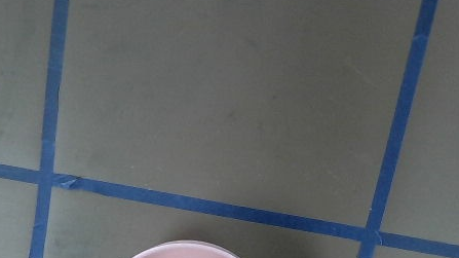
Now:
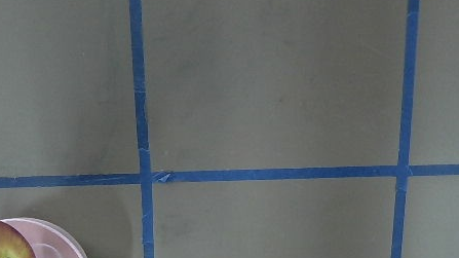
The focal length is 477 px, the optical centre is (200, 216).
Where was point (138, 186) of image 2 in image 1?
[34, 186]
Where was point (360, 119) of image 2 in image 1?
[328, 160]
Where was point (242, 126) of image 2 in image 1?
[177, 139]
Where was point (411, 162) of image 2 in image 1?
[383, 228]
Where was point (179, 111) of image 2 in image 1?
[99, 103]
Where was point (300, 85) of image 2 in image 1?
[258, 102]
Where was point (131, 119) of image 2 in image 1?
[39, 101]
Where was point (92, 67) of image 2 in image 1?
[0, 25]
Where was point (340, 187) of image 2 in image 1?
[287, 240]
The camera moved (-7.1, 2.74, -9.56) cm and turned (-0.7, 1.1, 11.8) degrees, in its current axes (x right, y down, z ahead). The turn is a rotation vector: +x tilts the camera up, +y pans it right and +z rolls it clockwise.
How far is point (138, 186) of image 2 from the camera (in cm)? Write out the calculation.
In image 1: (34, 186)
Lens distortion: small
Corrected for the turn = (34, 186) rotated by (0.7, -1.1, -11.8) degrees = (20, 216)
Disparity in x = 20 − 138 = -118 px
Pixels from centre = 20 − 200 = -180 px
Depth = (focal length × move right − pixels from centre × move ahead) / disparity = (477 × (-7.1) − (-180) × (-9.56)) / (-118) = (-3386.7 − 1720.8) / (-118) = -5107.5 / (-118) = 43.3 cm
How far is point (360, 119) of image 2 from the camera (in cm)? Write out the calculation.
In image 1: (328, 160)
Lens distortion: small
Corrected for the turn = (328, 160) rotated by (0.7, -1.1, -11.8) degrees = (304, 130)
Disparity in x = 304 − 360 = -56 px
Pixels from centre = 304 − 200 = 104 px
Depth = (focal length × move right − pixels from centre × move ahead) / disparity = (477 × (-7.1) − 104 × (-9.56)) / (-56) = (-3386.7 − (-994.24)) / (-56) = -2392.46 / (-56) = 42.7 cm
